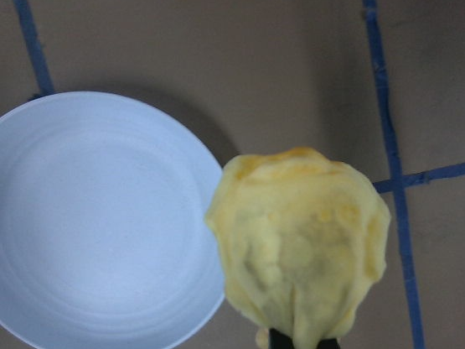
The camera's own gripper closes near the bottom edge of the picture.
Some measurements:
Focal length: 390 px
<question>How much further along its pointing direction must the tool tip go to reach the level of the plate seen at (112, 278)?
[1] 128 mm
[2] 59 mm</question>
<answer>1</answer>
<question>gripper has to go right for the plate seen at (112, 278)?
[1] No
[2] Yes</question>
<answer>1</answer>
